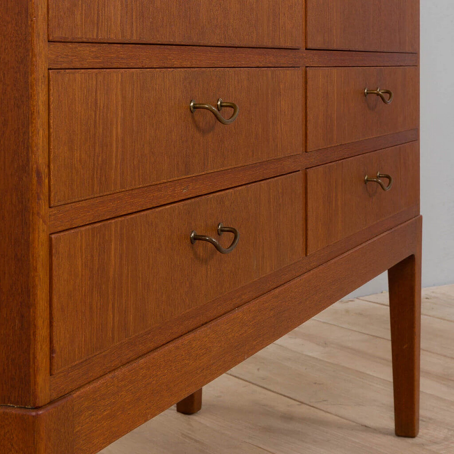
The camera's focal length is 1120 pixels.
Prompt: Which of the wooden drawer front at pixel 167,263 and the tapered wooden leg at pixel 407,342 is at the front, depth-wise?
Response: wooden drawer front

Prompt: How far does the camera sit from the aged brass hardware at pixel 215,242? (in m) No need to be exact. Leave out the unit.
Response: 1.4

Prompt: distance from camera to the narrow drawer at pixel 165,125? (in m) No need to be exact. Leave out the unit.
Response: 1.3

